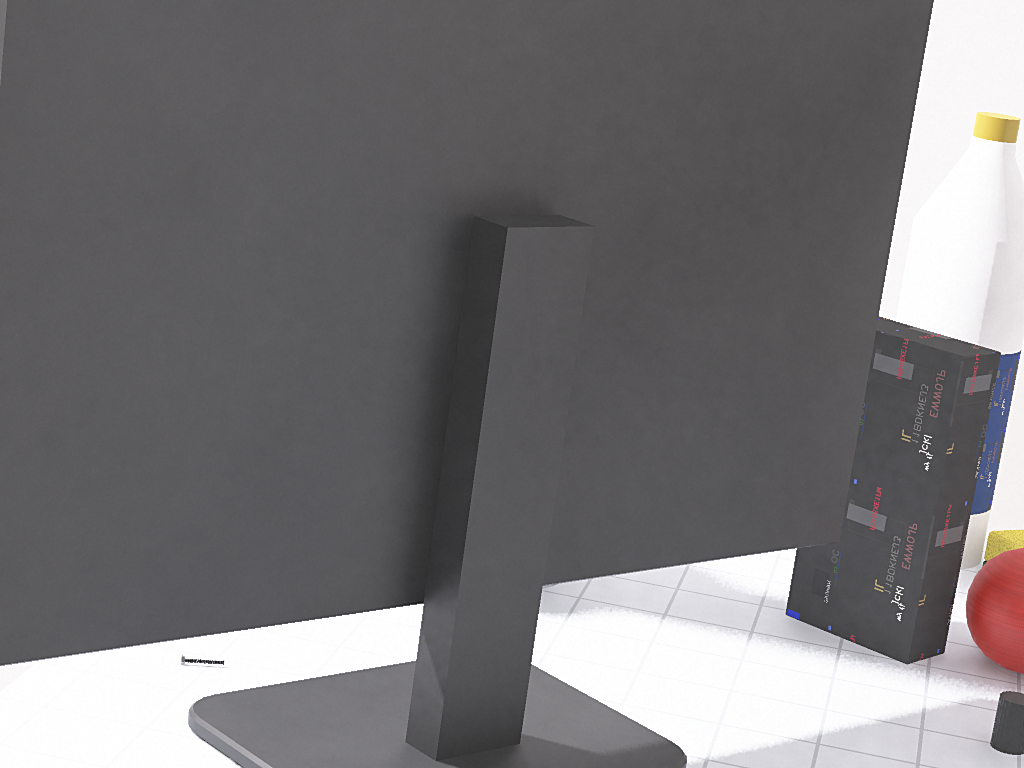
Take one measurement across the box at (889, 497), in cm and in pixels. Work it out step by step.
True size ≈ 19.8 cm
Edge pixels: (862, 645), (921, 329)
Size in pixels = √((921 - 862)² + (645 - 329)²) = 321 px
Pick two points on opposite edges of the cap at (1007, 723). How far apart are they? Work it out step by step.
True size ≈ 3.4 cm
Edge pixels: (1007, 691), (1007, 753)
Size in pixels = 753 - 691 = 62 px
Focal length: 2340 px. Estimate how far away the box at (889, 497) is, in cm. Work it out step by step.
Depth = focal length × true size / size in pixels = 2340 × 19.8 / 321 = 144.3 cm
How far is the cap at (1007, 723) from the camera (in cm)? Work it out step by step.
Depth = focal length × true size / size in pixels = 2340 × 3.4 / 62 = 128.3 cm
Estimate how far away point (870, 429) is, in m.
1.424
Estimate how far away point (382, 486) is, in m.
1.124
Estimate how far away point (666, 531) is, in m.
1.263
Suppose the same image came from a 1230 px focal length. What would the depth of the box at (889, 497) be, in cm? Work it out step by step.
Depth = focal length × true size / size in pixels = 1230 × 19.8 / 321 = 75.9 cm
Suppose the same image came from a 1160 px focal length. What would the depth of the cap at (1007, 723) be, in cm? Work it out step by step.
Depth = focal length × true size / size in pixels = 1160 × 3.4 / 62 = 63.6 cm
